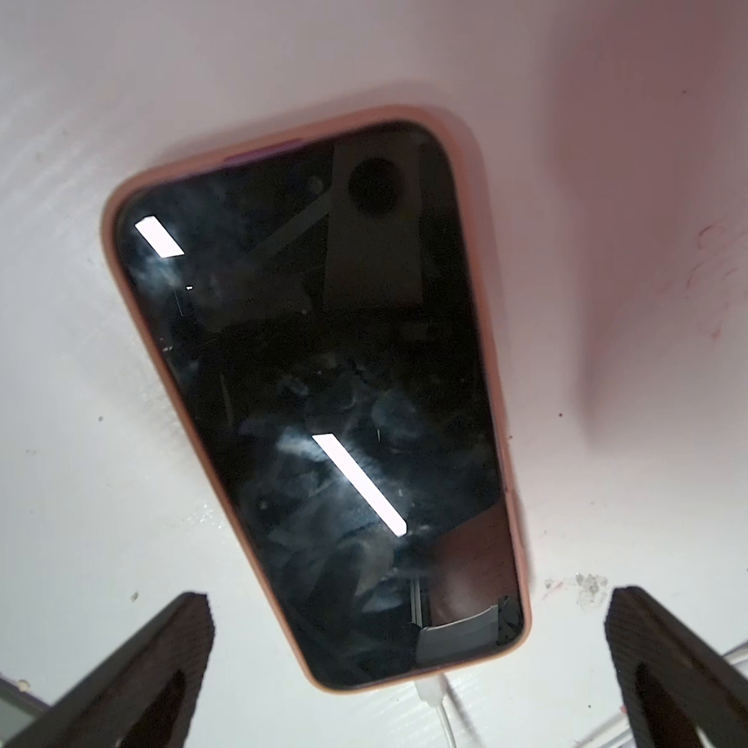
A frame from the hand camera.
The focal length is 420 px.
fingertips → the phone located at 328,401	4.8 cm
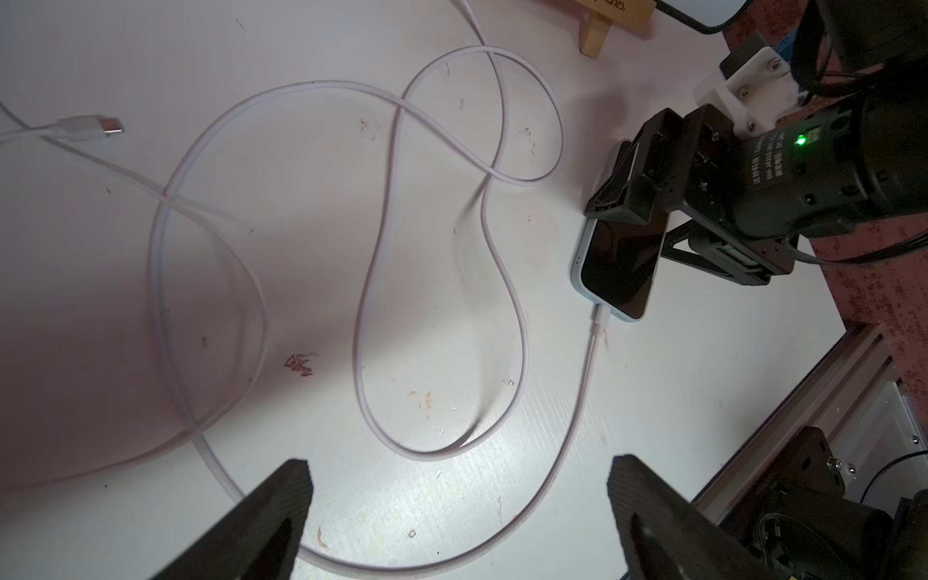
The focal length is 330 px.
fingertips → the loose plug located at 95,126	24.9 cm
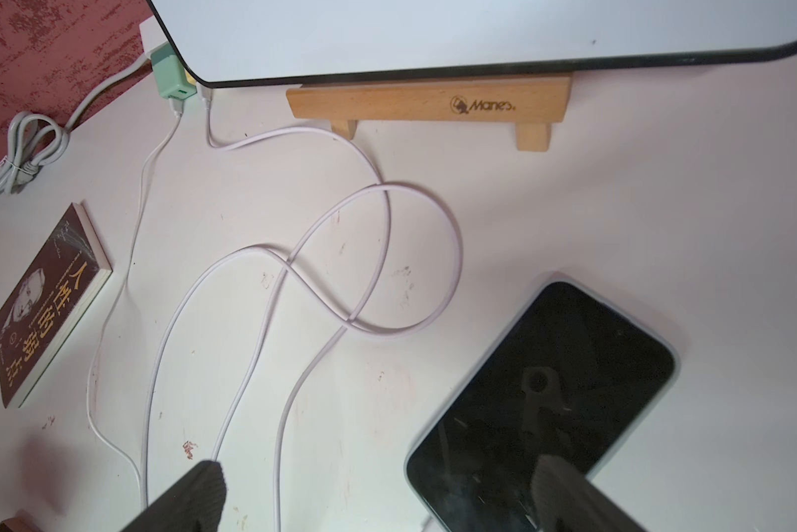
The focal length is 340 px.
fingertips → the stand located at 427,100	19.7 cm
